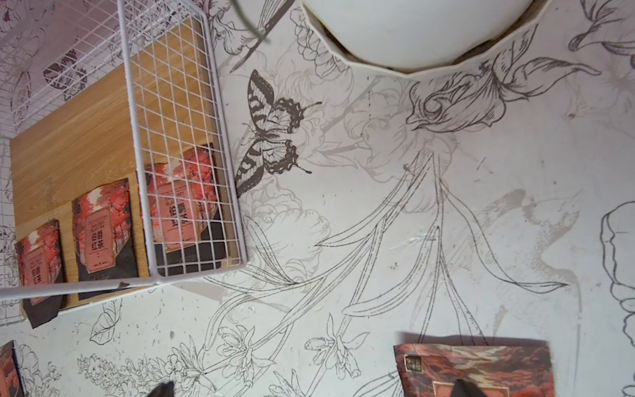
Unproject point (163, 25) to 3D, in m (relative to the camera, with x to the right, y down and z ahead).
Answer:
(-0.135, -0.141, 0.300)

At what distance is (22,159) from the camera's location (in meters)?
0.374

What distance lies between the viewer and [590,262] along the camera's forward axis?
6.57 inches

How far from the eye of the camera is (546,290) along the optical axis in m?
0.173

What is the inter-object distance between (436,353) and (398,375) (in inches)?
1.13

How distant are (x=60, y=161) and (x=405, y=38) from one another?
354 millimetres

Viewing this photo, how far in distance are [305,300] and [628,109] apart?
0.656ft

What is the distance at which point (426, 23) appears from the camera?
0.480ft

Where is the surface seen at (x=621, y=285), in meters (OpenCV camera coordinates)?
(0.144, 0.039, 0.161)

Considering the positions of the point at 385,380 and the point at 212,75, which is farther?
the point at 212,75

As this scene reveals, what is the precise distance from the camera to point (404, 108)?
210mm

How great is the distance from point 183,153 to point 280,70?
0.314 ft

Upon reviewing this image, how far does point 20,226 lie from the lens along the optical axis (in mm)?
361

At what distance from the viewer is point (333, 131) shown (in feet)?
0.753

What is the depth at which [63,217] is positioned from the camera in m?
0.329

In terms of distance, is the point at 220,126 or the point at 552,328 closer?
the point at 552,328

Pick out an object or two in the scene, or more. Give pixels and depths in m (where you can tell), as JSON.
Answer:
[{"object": "worktop", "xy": [361, 256], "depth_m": 0.216}, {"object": "shelf", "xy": [173, 89]}, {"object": "red tea bag", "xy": [490, 370], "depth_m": 0.176}]

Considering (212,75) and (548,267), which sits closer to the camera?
(548,267)
